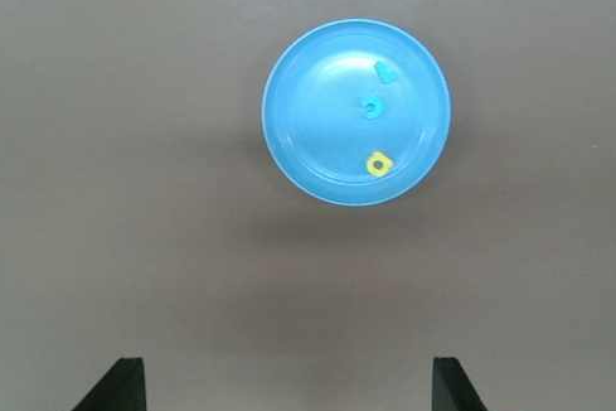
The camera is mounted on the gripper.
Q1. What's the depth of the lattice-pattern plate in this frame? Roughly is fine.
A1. No lattice-pattern plate in view, so I can't say.

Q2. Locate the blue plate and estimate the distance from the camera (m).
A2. (318, 135), 0.54 metres

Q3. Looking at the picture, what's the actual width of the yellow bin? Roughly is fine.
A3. I can't see the yellow bin here.

